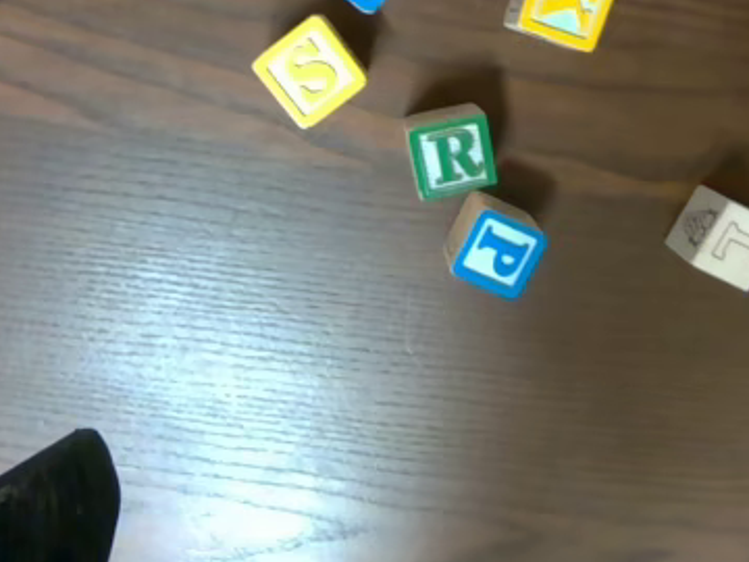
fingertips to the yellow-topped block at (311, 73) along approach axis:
165 millimeters.
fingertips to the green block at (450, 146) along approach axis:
167 millimeters.
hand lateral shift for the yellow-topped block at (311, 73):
Left 45 millimeters.
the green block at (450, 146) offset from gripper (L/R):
Right 4 millimeters.
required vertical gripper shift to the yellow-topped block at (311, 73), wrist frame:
Up 19 millimeters.
